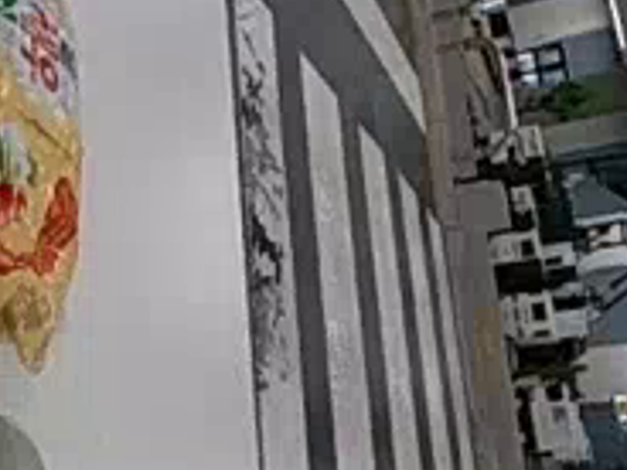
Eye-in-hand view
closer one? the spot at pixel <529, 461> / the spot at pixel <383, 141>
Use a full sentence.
Between the spot at pixel <529, 461> and the spot at pixel <383, 141>, the lens is nearest to the spot at pixel <383, 141>.

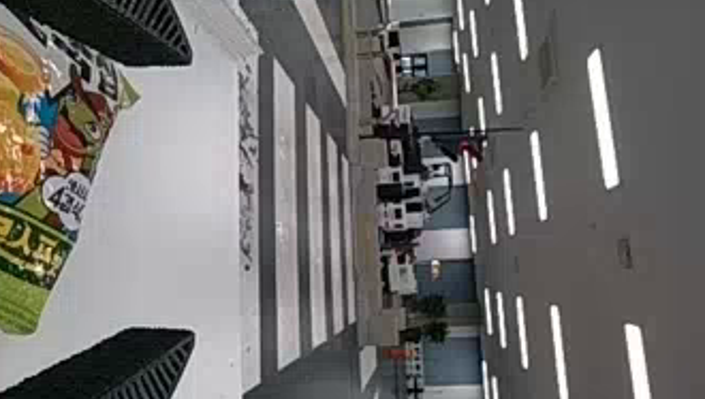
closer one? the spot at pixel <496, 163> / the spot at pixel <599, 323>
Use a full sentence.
Between the spot at pixel <496, 163> and the spot at pixel <599, 323>, the lens is nearest to the spot at pixel <599, 323>.

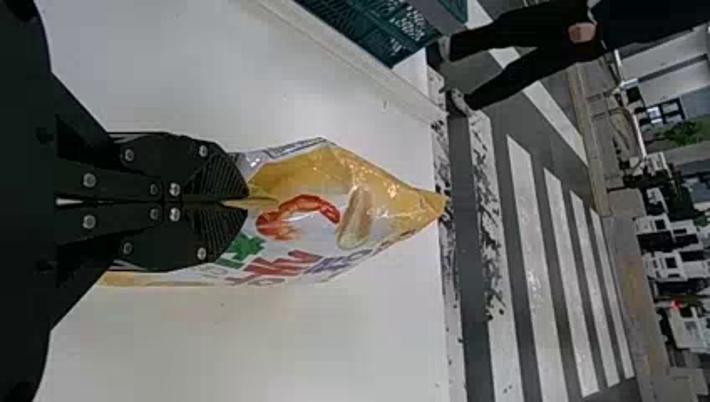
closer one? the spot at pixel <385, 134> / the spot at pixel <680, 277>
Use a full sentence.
Between the spot at pixel <385, 134> and the spot at pixel <680, 277>, the lens is nearest to the spot at pixel <385, 134>.

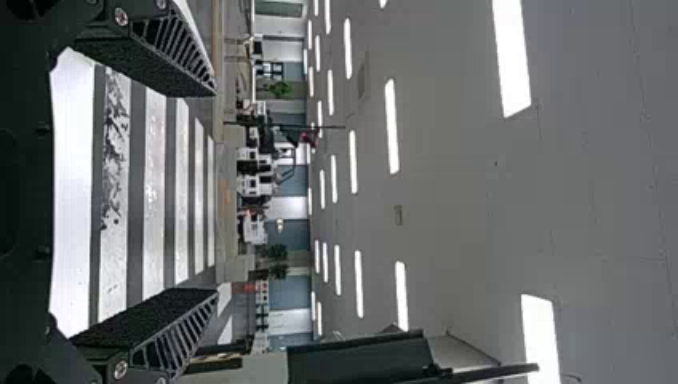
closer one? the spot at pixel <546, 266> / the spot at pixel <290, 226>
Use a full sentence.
Between the spot at pixel <546, 266> and the spot at pixel <290, 226>, the lens is nearest to the spot at pixel <546, 266>.

